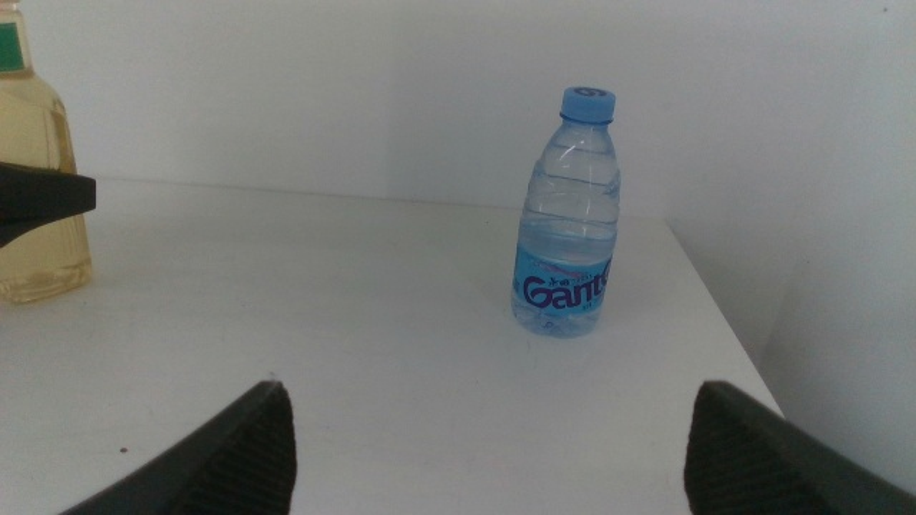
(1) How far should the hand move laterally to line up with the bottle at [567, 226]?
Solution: 63 millimetres to the right.
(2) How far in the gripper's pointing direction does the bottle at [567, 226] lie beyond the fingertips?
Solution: Around 290 millimetres.
